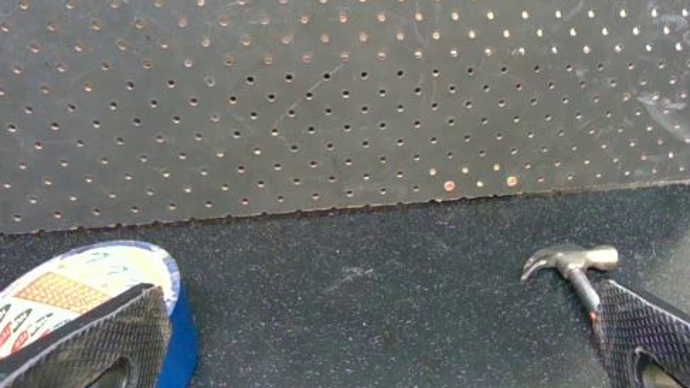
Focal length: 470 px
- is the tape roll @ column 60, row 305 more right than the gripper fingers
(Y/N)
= N.
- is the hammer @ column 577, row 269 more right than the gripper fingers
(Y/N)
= Y.
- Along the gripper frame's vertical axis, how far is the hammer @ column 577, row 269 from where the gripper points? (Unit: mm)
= down 133
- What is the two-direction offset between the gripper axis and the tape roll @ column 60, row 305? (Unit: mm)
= left 163, then down 105
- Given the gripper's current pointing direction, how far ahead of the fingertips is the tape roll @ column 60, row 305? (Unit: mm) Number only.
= 89
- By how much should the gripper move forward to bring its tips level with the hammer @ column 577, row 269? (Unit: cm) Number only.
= 14.9
